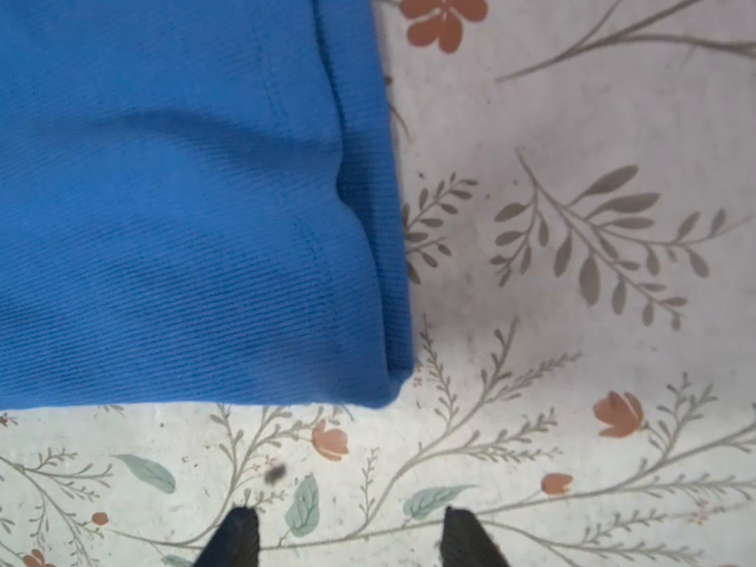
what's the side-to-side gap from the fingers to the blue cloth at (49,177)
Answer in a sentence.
Centering the tool tip on the blue cloth at (49,177) calls for a sideways translation of 8.8 cm left.

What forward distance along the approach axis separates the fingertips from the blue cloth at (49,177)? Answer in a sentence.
The blue cloth at (49,177) lies ahead of the gripper tips, along the gripper axis, by 7.2 cm.

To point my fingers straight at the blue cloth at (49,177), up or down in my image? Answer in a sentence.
To aim directly at the blue cloth at (49,177), the end effector must shift, in its own camera frame, up.

